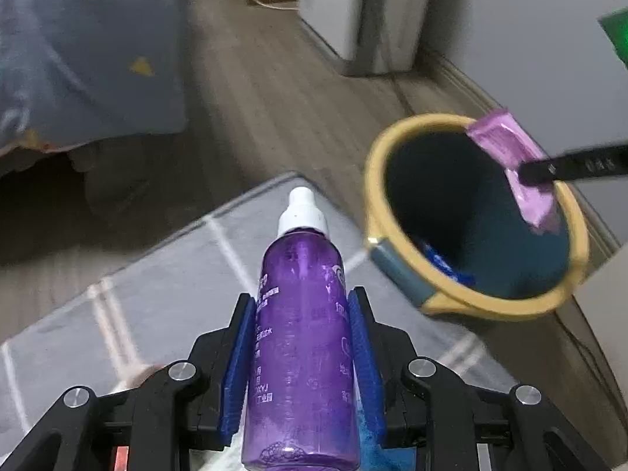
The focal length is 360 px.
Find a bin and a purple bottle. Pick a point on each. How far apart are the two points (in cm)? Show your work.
Bin: pixel (421, 296), depth ≈ 27.1 cm
Purple bottle: pixel (302, 354), depth ≈ 9.0 cm
Offset in the image plane ≈ 9.9 cm
Depth offset = 27.1 − 9.0 = 18.1 cm
Total distance = √(offset in the image plane² + depth offset²) = √(9.9² + 18.1²) = 20.6 cm
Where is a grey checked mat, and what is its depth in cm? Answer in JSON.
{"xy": [165, 296], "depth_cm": 28.5}
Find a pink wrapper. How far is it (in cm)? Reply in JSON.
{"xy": [506, 141], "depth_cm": 25.8}
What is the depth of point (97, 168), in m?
0.545
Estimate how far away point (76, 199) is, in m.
0.630
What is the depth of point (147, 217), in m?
0.613
